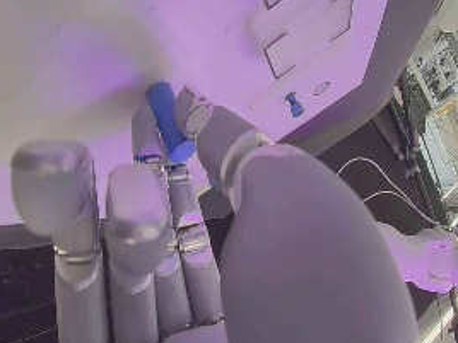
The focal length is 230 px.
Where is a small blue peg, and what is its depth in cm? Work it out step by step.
Position in the image: (170, 122)
Opposite edges: (155, 84), (186, 161)
Size in pixels = √((186 − 155)² + (161 − 84)²) = 83 px
Physical size ≈ 4.3 cm
Depth = focal length × physical size / size in pixels = 230 × 4.3 / 83 = 11.9 cm
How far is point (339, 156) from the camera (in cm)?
73.0
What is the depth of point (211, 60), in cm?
14.8
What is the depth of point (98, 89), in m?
0.12
